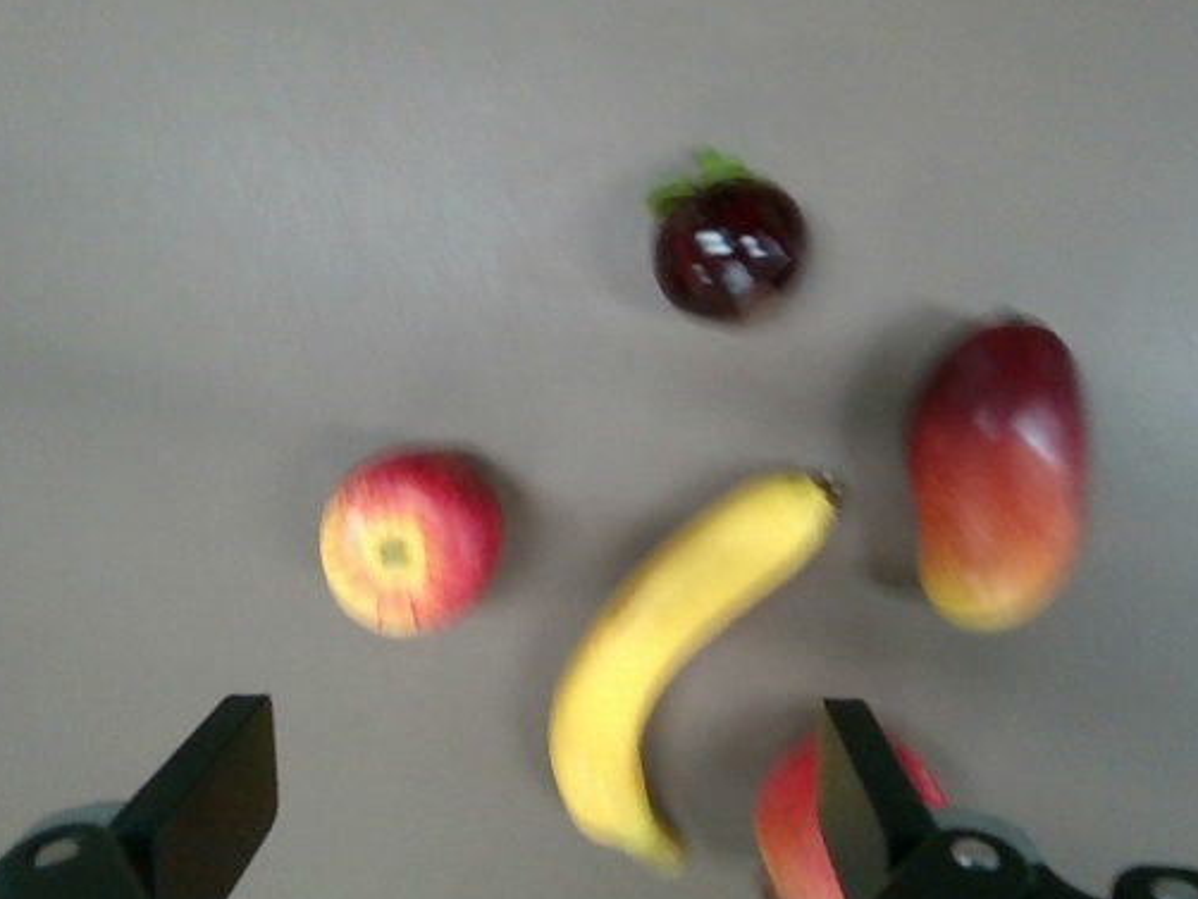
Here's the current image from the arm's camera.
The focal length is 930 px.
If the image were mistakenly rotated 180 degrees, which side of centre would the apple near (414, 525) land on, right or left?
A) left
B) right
B
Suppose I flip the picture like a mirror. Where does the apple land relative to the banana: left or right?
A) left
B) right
B
